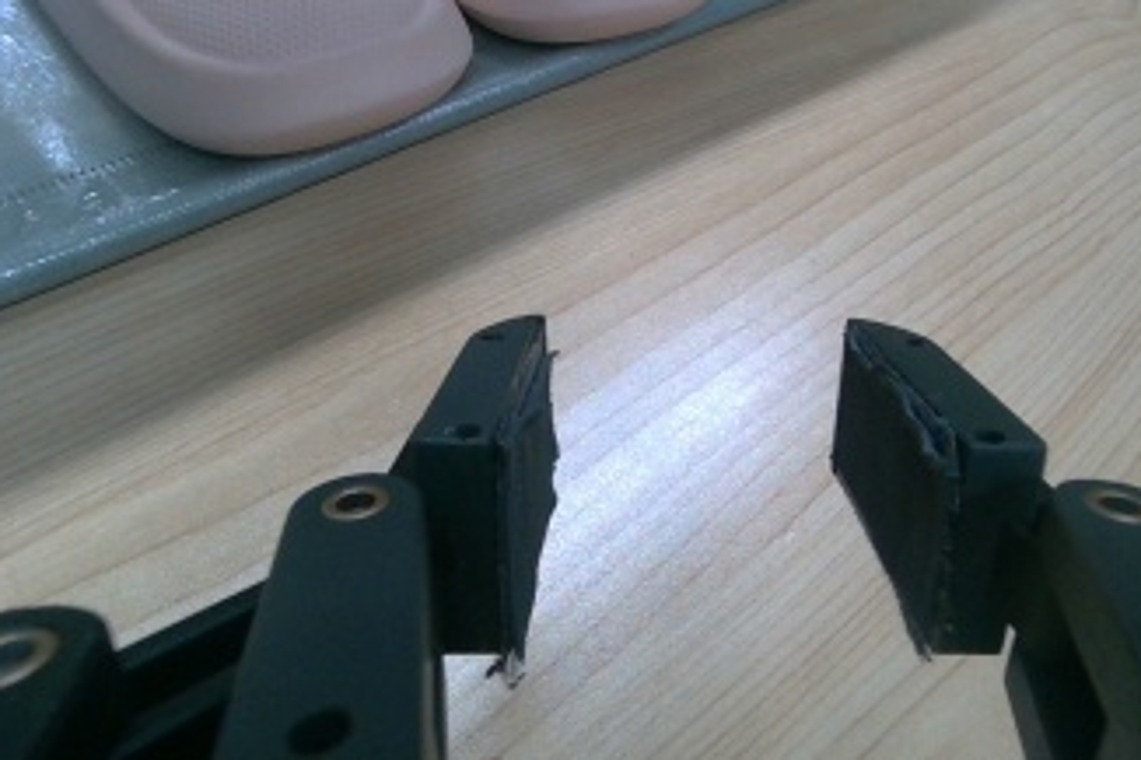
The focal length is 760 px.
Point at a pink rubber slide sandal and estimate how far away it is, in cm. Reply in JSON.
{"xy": [267, 64], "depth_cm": 17.2}
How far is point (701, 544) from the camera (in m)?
0.17
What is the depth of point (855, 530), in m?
0.18
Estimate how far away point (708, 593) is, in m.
0.16
